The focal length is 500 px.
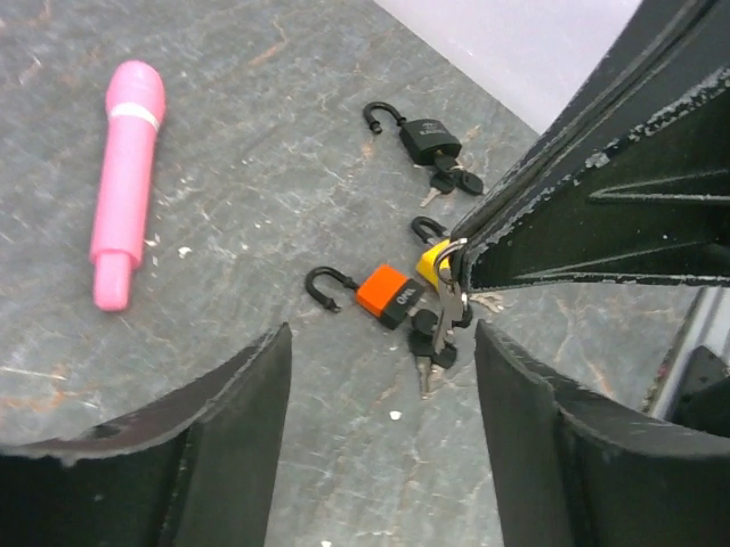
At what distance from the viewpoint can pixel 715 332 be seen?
1.731ft

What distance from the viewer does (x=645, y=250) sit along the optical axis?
12.6cm

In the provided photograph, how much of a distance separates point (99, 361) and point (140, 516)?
299 mm

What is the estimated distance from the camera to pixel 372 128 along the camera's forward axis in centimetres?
55.1

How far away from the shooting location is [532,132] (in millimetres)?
665

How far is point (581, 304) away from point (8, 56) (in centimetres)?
58.2

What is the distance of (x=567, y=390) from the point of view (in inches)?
3.61

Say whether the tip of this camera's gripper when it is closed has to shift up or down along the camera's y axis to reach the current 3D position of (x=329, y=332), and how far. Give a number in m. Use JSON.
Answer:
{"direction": "down", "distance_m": 0.026}

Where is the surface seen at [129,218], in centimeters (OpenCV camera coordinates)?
(-16.5, -3.9, 35.5)

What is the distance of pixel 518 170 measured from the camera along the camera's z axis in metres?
0.120

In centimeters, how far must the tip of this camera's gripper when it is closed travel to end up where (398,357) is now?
24.5

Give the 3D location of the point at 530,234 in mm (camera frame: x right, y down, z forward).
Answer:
(40, -10, 117)

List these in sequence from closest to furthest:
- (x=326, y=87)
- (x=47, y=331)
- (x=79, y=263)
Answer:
(x=47, y=331) < (x=79, y=263) < (x=326, y=87)

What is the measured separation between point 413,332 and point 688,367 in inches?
11.66

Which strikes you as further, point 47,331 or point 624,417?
point 47,331

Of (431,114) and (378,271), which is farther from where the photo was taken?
(431,114)

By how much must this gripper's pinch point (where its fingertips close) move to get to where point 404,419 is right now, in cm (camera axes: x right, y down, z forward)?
(2.3, 8.8, 21.0)

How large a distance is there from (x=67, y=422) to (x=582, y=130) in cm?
31.3

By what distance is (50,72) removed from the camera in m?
0.457

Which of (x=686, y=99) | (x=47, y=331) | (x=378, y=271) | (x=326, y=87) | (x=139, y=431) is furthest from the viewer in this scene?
(x=326, y=87)

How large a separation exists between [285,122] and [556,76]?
1.267 feet

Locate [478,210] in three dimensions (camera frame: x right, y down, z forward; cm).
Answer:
(2.9, -1.6, 12.4)

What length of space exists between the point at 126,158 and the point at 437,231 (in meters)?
0.273

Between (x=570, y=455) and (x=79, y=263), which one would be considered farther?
(x=79, y=263)

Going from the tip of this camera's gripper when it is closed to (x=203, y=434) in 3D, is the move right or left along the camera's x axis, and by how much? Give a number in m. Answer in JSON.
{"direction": "left", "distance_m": 0.031}

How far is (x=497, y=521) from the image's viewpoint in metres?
0.334

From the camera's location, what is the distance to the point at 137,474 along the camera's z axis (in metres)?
0.057
